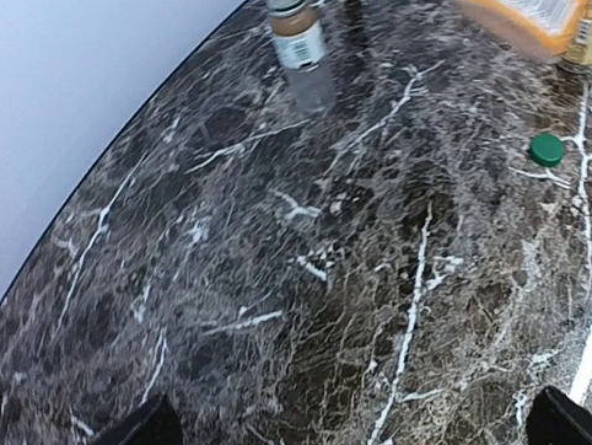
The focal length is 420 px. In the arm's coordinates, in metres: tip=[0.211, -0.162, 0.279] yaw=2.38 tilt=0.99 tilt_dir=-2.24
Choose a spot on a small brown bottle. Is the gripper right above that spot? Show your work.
Small brown bottle: at (295, 23)
Where the gripper would land: (401, 430)
Error right in the image ≈ -0.075 m
Error up in the image ≈ 0.363 m
Image right, in the arm's axes = (cos(yaw), sin(yaw)) = (cos(2.38), sin(2.38)) = (-0.724, 0.690)
Image up, in the arm's axes = (-sin(yaw), cos(yaw)) = (-0.690, -0.724)
Move = error right × image right + error up × image up = -0.075 × (-0.724, 0.690) + 0.363 × (-0.690, -0.724) = (-0.196, -0.315) m
New position = tip + move = (0.211, -0.162) + (-0.196, -0.315) = (0.015, -0.477) m
Distance to move = √((-0.196)² + (-0.315)²) = 0.371 m
Lined up (within 0.02 m)? 0.371 ≥ 0.02, so no
